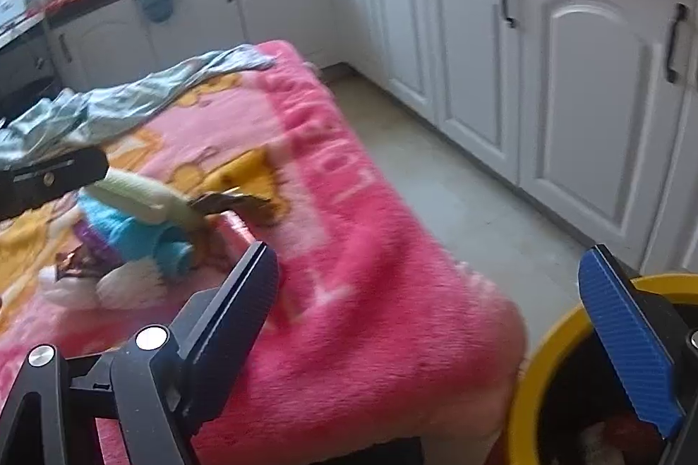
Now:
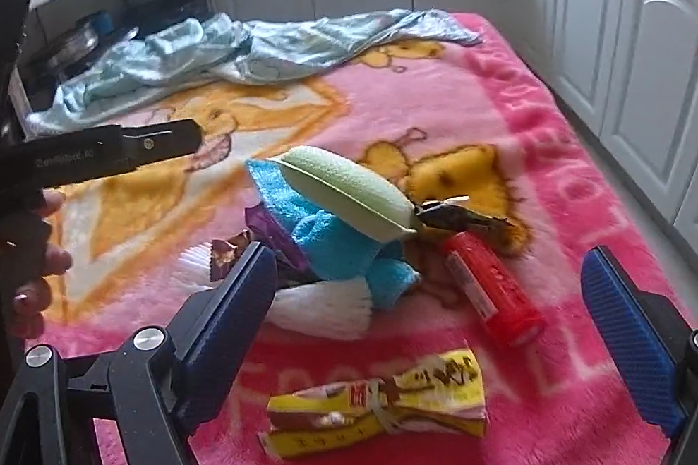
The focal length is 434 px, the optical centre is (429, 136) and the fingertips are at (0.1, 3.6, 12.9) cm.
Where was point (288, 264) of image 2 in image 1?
[106, 260]
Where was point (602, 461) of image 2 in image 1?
[342, 368]
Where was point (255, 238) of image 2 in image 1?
[85, 248]
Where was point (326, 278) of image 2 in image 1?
[127, 262]
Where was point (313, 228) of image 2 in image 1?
[119, 231]
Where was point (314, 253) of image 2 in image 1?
[123, 249]
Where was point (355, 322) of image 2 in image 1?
[150, 290]
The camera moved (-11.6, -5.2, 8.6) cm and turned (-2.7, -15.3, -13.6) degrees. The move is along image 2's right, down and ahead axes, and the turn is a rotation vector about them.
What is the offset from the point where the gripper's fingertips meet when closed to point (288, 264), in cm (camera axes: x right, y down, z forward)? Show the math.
Match in image 1: (106, 260)
Lens distortion: large, but it mostly cancels out here
With the camera's turn undone = (106, 260) rotated by (2.7, 15.3, 13.6) degrees = (246, 167)
Disparity in y = 167 − 264 = -97 px
Pixels from centre = 167 − 136 = 31 px
Depth = (focal length × move down − pixels from centre × move ahead) ÷ disparity = (434 × (-5.2) − 31 × 8.6) ÷ (-97) = (-2256.8 − 266.6) ÷ (-97) = -2523.4 ÷ (-97) = 26.0 cm
Right of the camera ≈ -9.1 cm
Down from the camera ≈ 8.2 cm
From the fingertips = (right, down, depth) − fingertips = (-9.1, 8.2, 26.0) − (0.1, 3.6, 12.9) = (-9.2, 4.6, 13.1) cm
Is that point where the fingertips would close? no
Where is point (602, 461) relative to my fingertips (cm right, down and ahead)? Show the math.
Match in image 1: (342, 368)
Lens distortion: too large to triangulate
Estimated depth ≈ 17.5 cm
Right of the camera ≈ 9.6 cm
Down from the camera ≈ 17.9 cm
From the fingertips = (right, down, depth) − fingertips = (9.6, 17.9, 17.5) − (0.1, 3.6, 12.9) = (9.5, 14.3, 4.6) cm
Is that point where the fingertips would close? no
